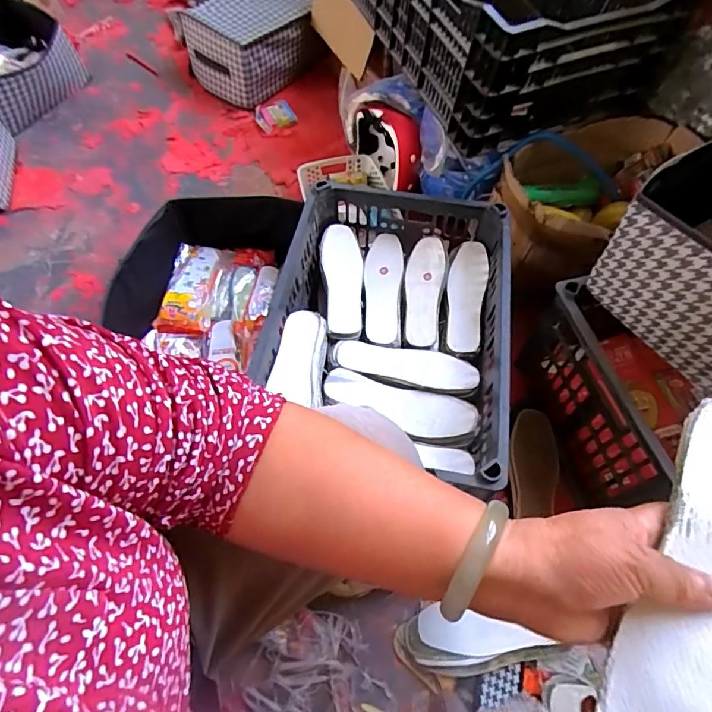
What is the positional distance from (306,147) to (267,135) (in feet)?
0.391

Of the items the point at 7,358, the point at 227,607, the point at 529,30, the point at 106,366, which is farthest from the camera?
the point at 529,30

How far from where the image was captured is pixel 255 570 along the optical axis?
0.383m

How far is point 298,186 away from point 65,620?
3.851 ft

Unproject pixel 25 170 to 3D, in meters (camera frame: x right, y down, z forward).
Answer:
(-0.931, -0.526, 1.295)

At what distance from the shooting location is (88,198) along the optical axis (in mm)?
1259

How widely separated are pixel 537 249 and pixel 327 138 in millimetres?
772

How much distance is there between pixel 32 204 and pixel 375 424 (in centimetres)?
136.4

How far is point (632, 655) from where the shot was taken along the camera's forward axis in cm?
26.4

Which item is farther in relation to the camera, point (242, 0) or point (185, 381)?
point (242, 0)

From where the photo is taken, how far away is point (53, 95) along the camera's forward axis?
1492 mm

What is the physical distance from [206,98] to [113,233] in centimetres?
61.3

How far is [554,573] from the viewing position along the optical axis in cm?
26.3

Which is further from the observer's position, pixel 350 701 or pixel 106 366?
pixel 350 701

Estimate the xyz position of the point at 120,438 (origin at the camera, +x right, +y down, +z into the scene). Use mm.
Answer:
(-117, 40, 236)

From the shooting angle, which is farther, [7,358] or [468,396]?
[468,396]

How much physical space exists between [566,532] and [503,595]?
5.1cm

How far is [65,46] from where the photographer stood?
1503 mm

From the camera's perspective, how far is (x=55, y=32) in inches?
57.95

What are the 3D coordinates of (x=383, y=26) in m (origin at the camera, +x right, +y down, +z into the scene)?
(0.057, -0.683, 0.940)

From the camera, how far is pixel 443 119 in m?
0.922

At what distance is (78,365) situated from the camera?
224mm

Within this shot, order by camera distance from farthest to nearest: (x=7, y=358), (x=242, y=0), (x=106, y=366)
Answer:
(x=242, y=0)
(x=106, y=366)
(x=7, y=358)
